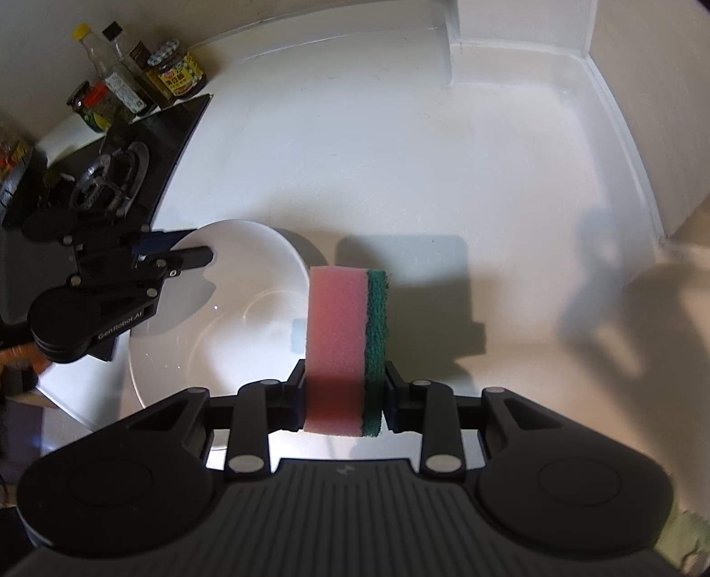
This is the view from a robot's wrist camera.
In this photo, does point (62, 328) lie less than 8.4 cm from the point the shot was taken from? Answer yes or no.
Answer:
no
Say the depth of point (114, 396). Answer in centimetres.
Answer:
30.2
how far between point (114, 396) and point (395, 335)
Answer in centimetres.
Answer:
32.4
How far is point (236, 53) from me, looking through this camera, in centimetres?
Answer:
44.7
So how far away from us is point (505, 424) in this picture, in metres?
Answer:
0.068
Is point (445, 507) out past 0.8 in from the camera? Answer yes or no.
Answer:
yes
